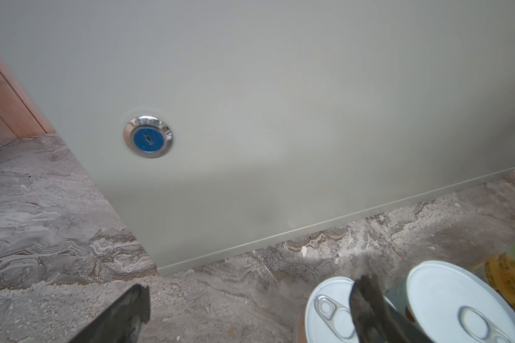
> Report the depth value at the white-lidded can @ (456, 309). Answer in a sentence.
The z-distance from the camera to the white-lidded can @ (456, 309) is 160 mm.
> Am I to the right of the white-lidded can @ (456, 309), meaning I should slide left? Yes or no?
no
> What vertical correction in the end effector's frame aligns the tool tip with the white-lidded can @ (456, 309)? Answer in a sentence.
In gripper coordinates, the vertical correction needed to align with the white-lidded can @ (456, 309) is 72 mm down.
